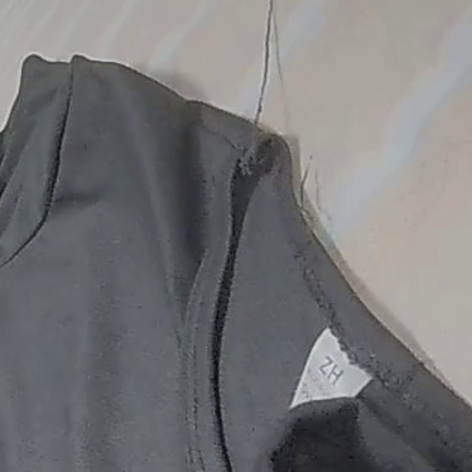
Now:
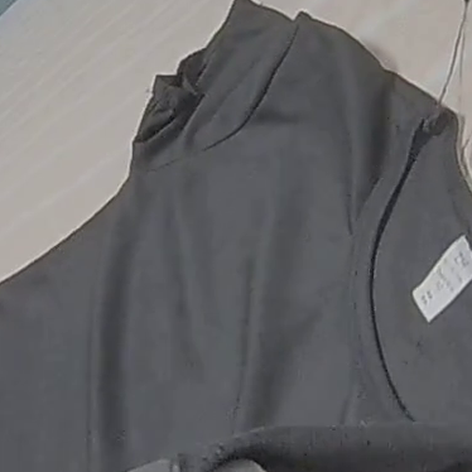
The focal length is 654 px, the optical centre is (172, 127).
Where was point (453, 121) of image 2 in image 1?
[282, 150]
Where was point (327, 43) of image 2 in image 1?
[107, 87]
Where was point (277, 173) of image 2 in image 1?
[84, 274]
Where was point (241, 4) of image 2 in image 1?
[31, 66]
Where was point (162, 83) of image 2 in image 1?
out of view
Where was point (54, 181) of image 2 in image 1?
out of view
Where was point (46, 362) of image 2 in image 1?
out of view
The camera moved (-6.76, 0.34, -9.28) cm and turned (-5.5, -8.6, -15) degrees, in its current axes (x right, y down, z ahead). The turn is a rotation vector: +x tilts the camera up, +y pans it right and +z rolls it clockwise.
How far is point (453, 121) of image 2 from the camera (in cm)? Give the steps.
Match in image 1: (282, 150)
Lens distortion: too large to triangulate
Depth ≈ 29.8 cm
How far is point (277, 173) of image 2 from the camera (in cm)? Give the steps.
Match in image 1: (84, 274)
Lens distortion: small
With the camera's turn undone = (84, 274) rotated by (5.5, 8.6, 15) degrees = (156, 194)
Parallax in x = 156 − 277 = -121 px
Pixels from centre = 156 − 172 = -16 px
Depth = (focal length × move right − pixels from centre × move ahead) ÷ parallax = (654 × (-6.76) − (-16) × (-9.28)) ÷ (-121) = (-4421.04 − 148.48) ÷ (-121) = -4569.52 ÷ (-121) = 37.8 cm
